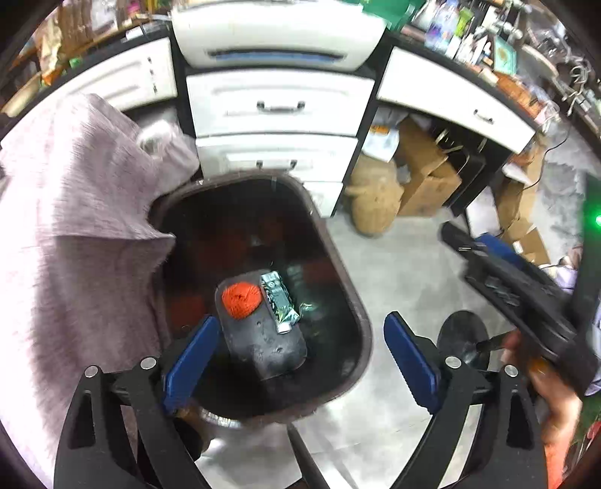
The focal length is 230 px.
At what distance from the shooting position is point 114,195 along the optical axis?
0.136 meters

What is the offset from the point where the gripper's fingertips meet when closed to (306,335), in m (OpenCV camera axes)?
(0.011, 0.133, 0.317)

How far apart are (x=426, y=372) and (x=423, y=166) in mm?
920

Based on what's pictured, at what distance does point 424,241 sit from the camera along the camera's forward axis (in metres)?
0.976

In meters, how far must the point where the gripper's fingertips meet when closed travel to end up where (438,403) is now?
0.091

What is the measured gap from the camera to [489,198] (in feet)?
3.557

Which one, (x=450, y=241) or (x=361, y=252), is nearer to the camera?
(x=450, y=241)

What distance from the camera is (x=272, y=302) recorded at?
0.482 metres

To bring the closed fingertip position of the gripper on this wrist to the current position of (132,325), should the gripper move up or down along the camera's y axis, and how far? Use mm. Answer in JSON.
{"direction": "down", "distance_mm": 22}

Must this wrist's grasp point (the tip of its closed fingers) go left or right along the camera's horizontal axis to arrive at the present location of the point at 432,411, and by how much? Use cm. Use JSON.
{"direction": "right", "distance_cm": 4.4}

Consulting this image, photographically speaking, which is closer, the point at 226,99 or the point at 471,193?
the point at 226,99

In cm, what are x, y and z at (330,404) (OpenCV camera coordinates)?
(9.4, 48.7, 62.5)

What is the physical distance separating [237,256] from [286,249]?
0.105 meters

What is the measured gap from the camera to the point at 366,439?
0.569 meters

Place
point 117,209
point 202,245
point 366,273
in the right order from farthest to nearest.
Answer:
point 366,273, point 202,245, point 117,209

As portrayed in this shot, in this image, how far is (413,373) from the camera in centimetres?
7.4

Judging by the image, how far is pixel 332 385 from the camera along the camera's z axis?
0.213 m

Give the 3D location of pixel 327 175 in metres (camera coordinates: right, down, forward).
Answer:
(0.080, -0.236, 0.674)

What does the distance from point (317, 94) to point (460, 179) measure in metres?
0.846

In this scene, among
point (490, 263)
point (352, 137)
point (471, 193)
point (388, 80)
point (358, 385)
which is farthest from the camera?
point (471, 193)

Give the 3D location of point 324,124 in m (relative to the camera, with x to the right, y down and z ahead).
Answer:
(0.059, -0.326, 0.523)

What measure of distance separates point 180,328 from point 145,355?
9.7 centimetres

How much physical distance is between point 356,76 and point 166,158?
0.503m

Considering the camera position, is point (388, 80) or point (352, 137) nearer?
point (388, 80)

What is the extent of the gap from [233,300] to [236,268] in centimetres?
7.1

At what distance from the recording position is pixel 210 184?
0.286 meters

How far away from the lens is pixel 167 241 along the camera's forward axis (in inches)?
7.80
